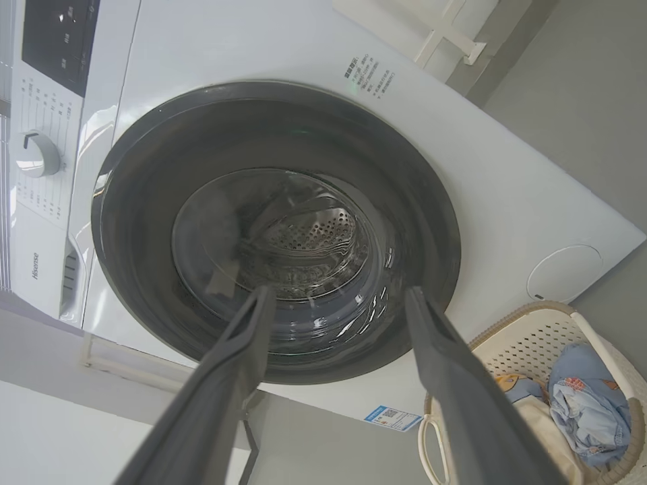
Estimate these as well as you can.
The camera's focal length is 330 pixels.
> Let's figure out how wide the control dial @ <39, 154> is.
5.3cm.
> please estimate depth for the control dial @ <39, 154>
38.4cm.
